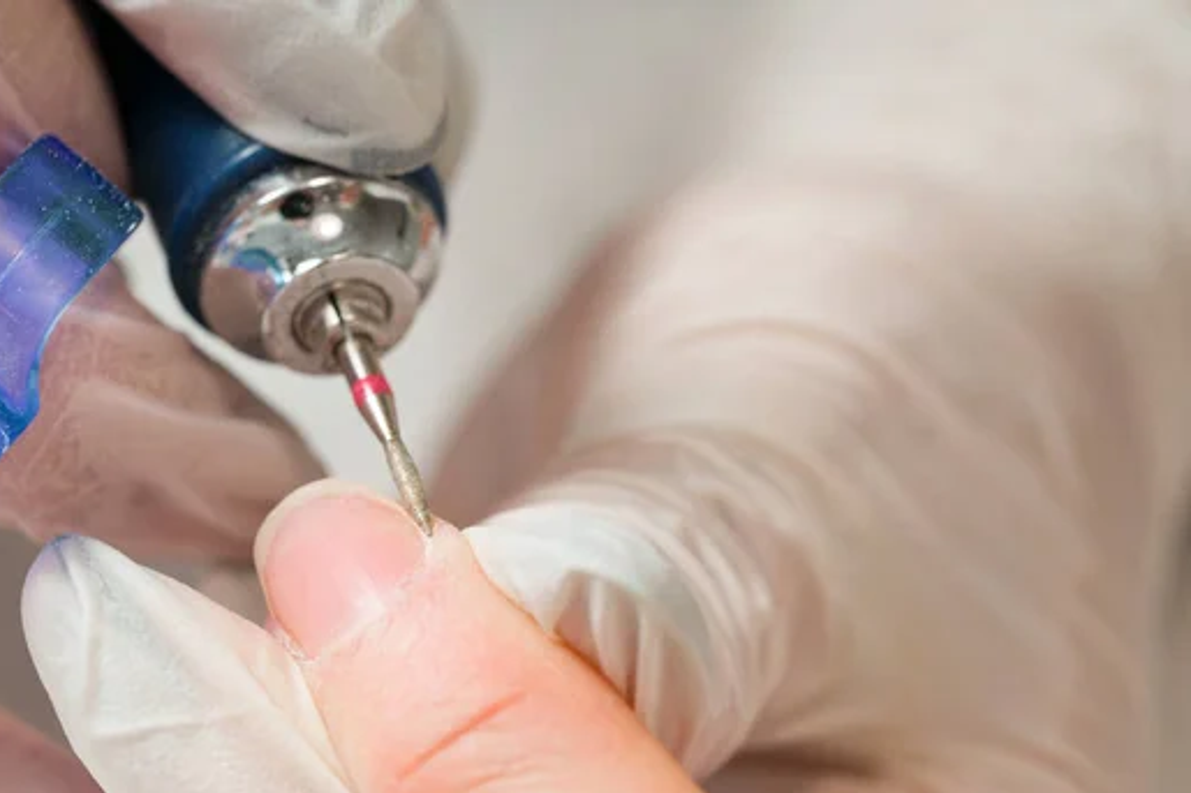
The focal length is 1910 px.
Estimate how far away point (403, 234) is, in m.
0.150
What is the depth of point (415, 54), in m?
0.147
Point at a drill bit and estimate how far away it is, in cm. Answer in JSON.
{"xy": [382, 421], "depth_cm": 14.2}
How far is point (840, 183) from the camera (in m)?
0.176
